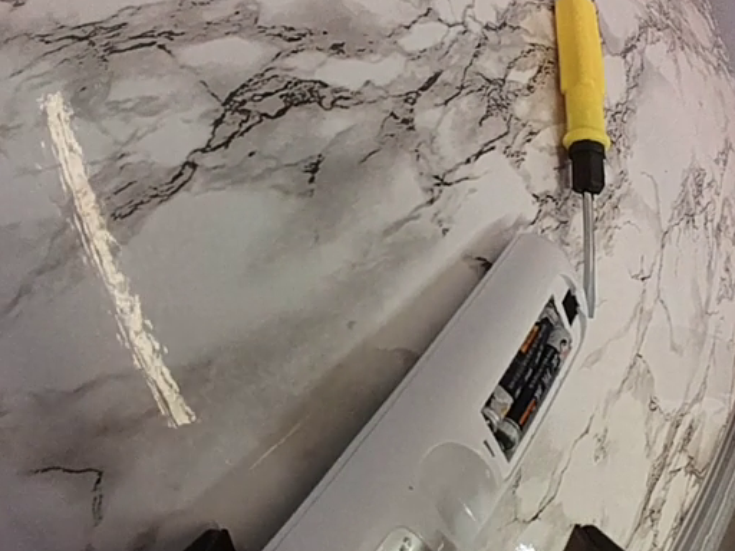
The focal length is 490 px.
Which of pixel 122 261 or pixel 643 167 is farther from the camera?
pixel 643 167

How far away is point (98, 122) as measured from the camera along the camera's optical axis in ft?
0.285

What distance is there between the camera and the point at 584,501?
0.178m

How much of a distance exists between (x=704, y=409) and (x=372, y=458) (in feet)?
0.996

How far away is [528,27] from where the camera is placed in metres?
0.174

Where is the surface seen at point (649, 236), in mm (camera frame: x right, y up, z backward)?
(148, 23, -226)

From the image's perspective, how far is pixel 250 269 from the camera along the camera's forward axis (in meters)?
0.105

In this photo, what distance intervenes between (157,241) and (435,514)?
84mm

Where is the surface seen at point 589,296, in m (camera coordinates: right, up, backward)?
(0.089, -0.008, -0.181)

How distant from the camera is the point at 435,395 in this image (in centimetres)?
10.9

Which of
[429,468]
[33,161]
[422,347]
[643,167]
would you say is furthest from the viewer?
[643,167]

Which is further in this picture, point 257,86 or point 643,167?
point 643,167

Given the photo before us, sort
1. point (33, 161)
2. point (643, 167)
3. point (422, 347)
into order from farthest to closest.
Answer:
1. point (643, 167)
2. point (422, 347)
3. point (33, 161)

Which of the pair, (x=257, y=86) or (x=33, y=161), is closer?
(x=33, y=161)

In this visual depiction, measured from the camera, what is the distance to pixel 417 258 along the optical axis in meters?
0.132

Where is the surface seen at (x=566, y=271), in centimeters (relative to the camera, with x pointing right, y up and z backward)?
(6.0, 0.2, -13.9)

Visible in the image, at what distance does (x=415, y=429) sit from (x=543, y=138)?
0.124m

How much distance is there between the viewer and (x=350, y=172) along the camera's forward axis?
4.78 inches

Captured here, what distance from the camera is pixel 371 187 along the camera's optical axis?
12.5 centimetres

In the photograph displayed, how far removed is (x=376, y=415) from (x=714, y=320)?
0.317m

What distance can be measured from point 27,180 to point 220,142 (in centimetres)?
4.3

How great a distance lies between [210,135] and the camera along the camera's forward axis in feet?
0.331

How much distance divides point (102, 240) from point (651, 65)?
316 millimetres
